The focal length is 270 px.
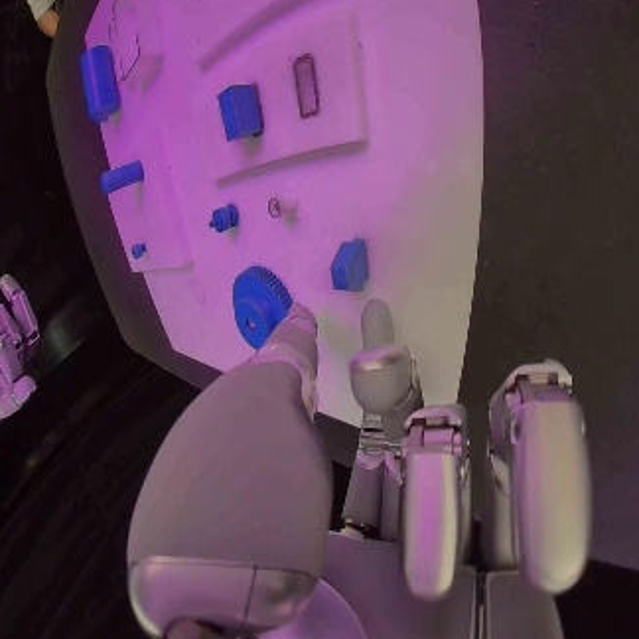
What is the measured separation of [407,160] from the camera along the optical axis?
113 mm

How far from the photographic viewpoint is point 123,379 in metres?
1.024

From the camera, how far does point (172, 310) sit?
30.8cm

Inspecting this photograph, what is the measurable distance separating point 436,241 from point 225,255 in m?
0.159

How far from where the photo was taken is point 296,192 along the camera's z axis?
0.153 metres

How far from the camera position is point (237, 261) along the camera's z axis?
20.4 centimetres

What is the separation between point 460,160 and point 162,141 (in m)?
0.225

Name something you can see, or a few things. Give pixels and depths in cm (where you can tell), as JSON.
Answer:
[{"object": "board", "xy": [389, 83]}, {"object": "gear", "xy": [261, 306], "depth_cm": 18.2}]

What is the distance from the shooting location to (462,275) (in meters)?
0.118

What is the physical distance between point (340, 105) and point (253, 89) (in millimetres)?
50

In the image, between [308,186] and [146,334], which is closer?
[308,186]

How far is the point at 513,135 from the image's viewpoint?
0.085 meters

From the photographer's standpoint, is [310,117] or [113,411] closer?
[310,117]

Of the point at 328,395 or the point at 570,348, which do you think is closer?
the point at 570,348

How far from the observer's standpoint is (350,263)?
12.6 cm

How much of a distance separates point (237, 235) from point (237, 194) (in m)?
0.026

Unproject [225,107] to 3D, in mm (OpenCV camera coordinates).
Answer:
(-49, -90, 123)

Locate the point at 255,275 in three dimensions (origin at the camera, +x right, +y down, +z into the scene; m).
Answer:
(-0.045, -0.026, 0.185)
